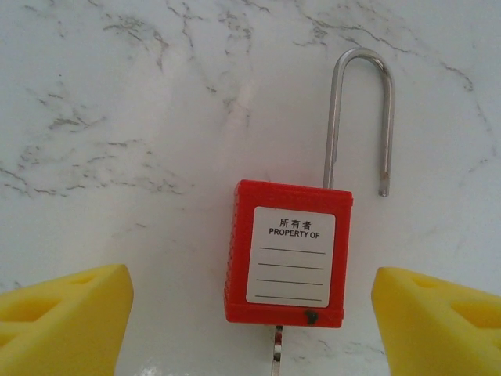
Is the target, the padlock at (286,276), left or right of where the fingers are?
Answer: right
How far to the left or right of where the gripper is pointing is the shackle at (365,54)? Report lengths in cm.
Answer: 4.6 cm right
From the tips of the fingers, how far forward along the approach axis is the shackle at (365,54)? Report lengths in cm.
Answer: about 6.9 cm
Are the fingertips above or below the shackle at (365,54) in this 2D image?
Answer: below
